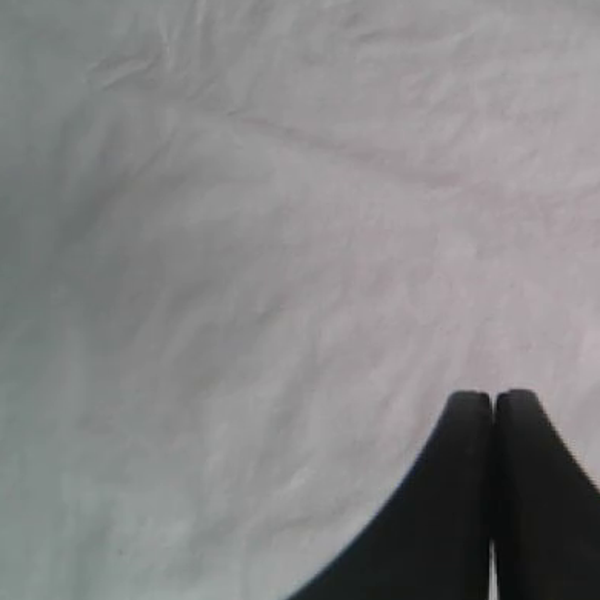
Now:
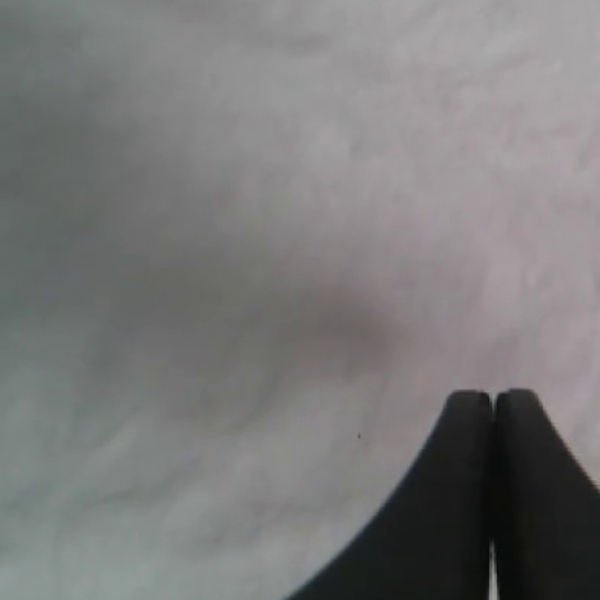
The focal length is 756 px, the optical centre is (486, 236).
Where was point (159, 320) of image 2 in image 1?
[330, 383]
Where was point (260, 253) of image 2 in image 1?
[409, 329]
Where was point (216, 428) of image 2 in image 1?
[376, 464]
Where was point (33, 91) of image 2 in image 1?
[229, 216]
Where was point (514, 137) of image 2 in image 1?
[598, 241]
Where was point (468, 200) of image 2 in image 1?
[566, 287]
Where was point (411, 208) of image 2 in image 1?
[524, 293]
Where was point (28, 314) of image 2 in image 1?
[223, 383]
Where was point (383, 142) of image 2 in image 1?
[501, 247]
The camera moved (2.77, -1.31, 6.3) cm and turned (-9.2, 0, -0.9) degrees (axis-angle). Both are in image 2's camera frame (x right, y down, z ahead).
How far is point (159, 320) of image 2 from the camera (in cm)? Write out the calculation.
Same point in image 1: (330, 383)
Lens distortion: small
Without the rotation = (330, 383) rotated by (9.2, 0, 0.9) degrees = (331, 257)
Shift in x = 331 − 159 = 172 px
Pixels from centre = 331 − 486 = -155 px
Depth = (focal length × move right − pixels from centre × move ahead) / shift = (756 × 2.77 − (-155) × 6.3) / 172 = (2094.12 − (-976.5)) / 172 = 3070.62 / 172 = 17.9 cm
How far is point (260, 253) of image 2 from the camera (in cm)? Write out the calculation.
Same point in image 1: (409, 329)
Lens distortion: small
Without the rotation = (409, 329) rotated by (9.2, 0, 0.9) degrees = (409, 206)
Shift in x = 409 − 260 = 149 px
Pixels from centre = 409 − 486 = -77 px
Depth = (focal length × move right − pixels from centre × move ahead) / shift = (756 × 2.77 − (-77) × 6.3) / 149 = (2094.12 − (-485.1)) / 149 = 2579.22 / 149 = 17.3 cm
